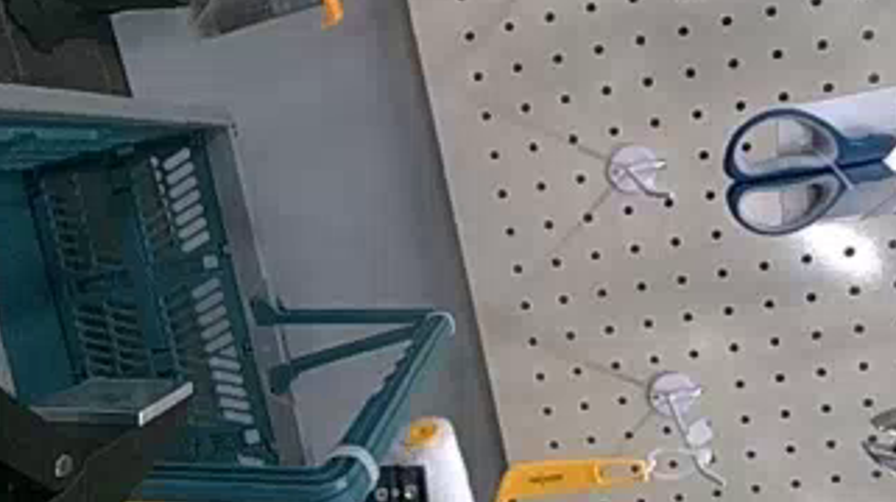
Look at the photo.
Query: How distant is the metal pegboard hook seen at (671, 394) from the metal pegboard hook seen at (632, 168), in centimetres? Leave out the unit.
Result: 17.5
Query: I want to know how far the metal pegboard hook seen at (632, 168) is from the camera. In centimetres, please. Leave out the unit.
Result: 43.4
